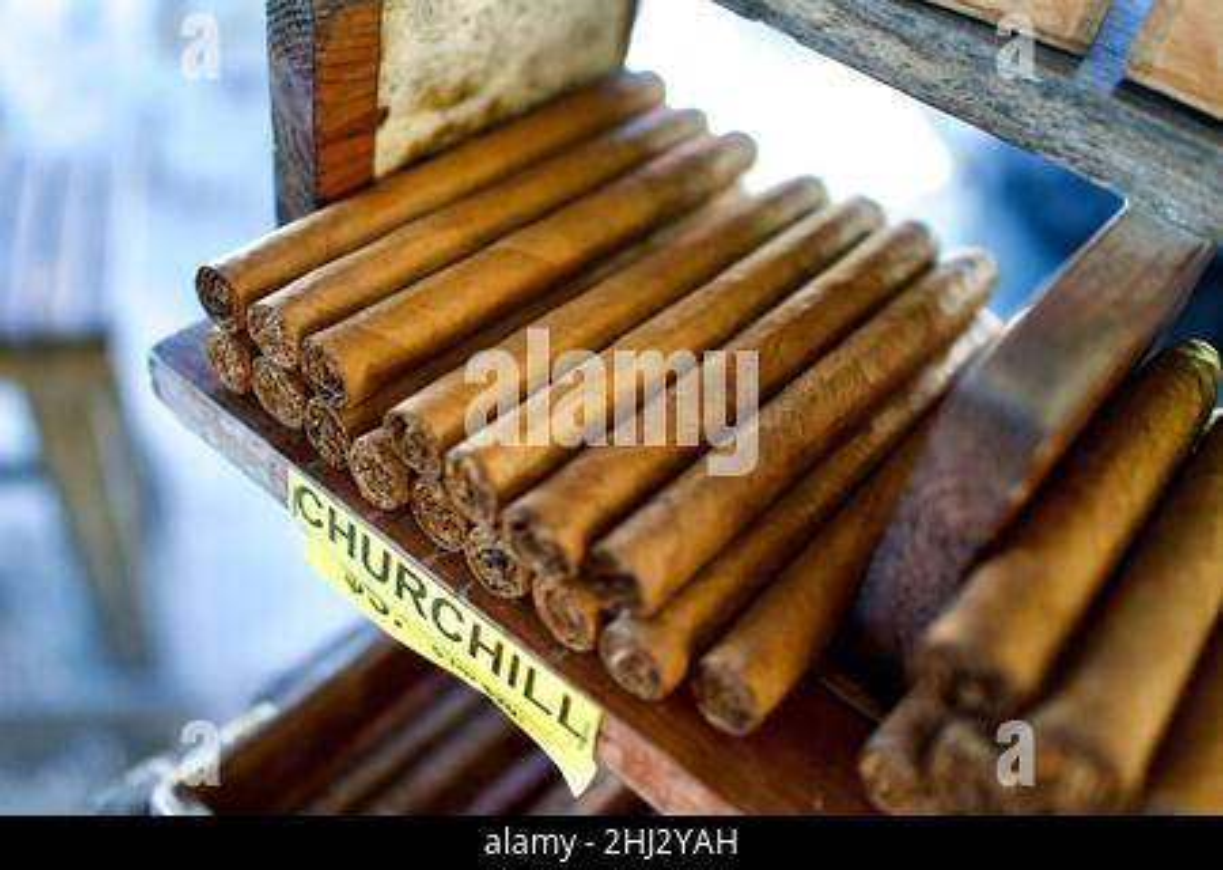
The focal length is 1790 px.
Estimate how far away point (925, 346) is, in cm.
52.7
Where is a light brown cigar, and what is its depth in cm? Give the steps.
Position in the image: (414, 194)
Endpoints: (202, 297), (659, 80)
Apparent span = sqrt((659 - 202)**2 + (297 - 80)**2) = 506 px
Real span ~ 15.3 cm
Distance = focal length * real span / apparent span = 1790 * 15.3 / 506 = 54.1 cm
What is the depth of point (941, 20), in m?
0.45
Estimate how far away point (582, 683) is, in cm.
45.6
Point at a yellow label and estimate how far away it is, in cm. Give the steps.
Position in the image: (447, 629)
Endpoints: (289, 498), (596, 765)
Apparent span = sqrt((596 - 289)**2 + (765 - 498)**2) = 407 px
Real span ~ 11.0 cm
Distance = focal length * real span / apparent span = 1790 * 11.0 / 407 = 48.4 cm
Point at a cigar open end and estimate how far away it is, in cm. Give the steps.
Position in the image: (642, 659)
Endpoints: (604, 634), (680, 681)
Apparent span = sqrt((680 - 604)**2 + (681 - 634)**2) = 89 px
Real span ~ 2.2 cm
Distance = focal length * real span / apparent span = 1790 * 2.2 / 89 = 44.2 cm
